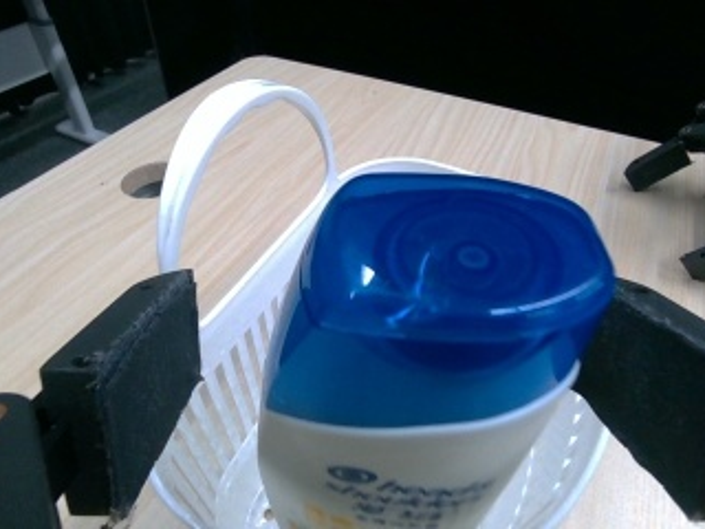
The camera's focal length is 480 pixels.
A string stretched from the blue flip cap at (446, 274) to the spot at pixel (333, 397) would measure 0.026 m.
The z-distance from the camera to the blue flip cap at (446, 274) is 0.067 m.
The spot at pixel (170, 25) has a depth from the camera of 1.434 m.
